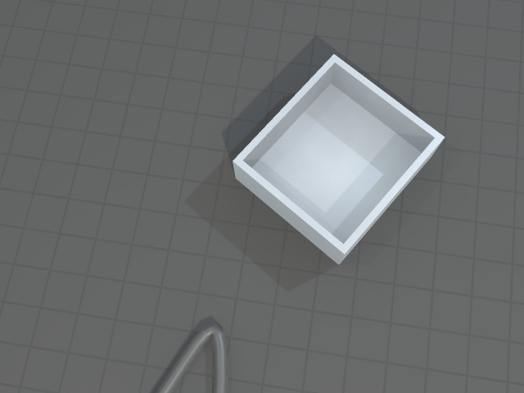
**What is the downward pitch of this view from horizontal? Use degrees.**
73

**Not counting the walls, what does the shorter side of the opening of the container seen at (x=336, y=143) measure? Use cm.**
7.0

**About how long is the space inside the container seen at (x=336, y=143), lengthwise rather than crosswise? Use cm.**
7.8

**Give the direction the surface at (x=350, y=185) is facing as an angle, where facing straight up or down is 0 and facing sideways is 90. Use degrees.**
0

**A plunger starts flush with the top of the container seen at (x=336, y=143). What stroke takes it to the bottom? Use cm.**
2.5

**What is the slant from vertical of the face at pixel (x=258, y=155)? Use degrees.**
1

